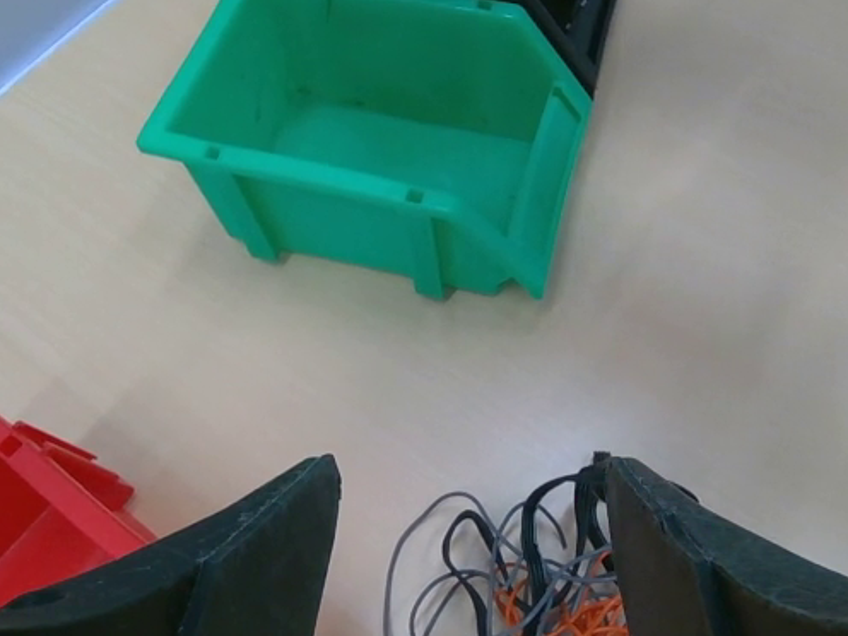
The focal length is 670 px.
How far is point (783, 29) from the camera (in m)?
0.405
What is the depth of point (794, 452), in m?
0.309
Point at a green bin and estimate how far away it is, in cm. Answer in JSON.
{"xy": [392, 129], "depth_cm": 37.7}
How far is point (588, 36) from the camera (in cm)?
35.4
